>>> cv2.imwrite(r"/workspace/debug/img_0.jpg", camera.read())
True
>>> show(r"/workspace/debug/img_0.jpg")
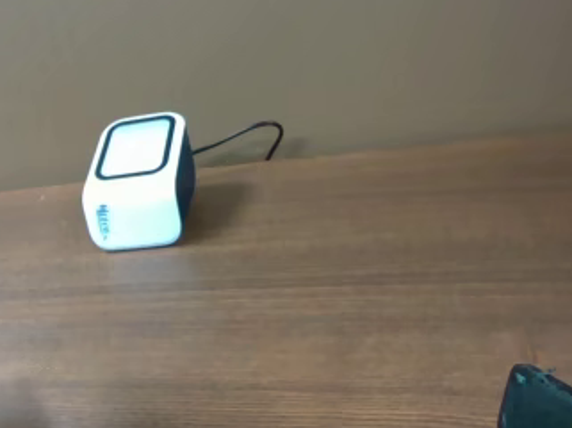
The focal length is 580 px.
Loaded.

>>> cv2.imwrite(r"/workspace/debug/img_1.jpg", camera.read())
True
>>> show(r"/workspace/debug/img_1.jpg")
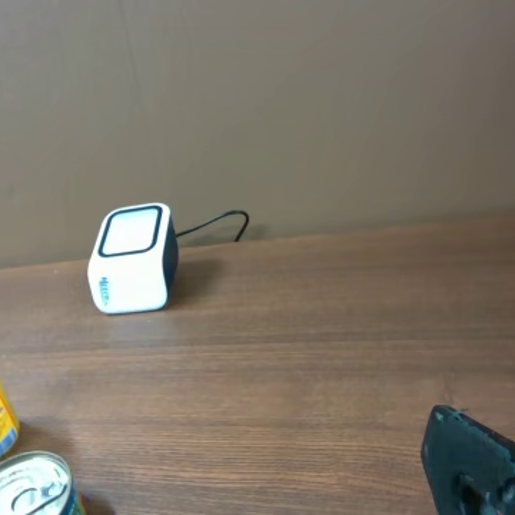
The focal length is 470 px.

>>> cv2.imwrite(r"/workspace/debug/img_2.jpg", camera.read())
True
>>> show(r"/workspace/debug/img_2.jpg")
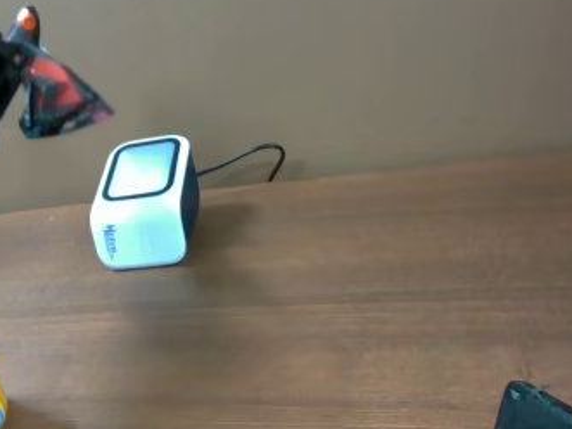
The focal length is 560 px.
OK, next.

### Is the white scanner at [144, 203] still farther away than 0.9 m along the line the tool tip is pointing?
no

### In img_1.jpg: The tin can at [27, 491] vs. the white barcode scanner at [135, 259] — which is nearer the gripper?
the tin can

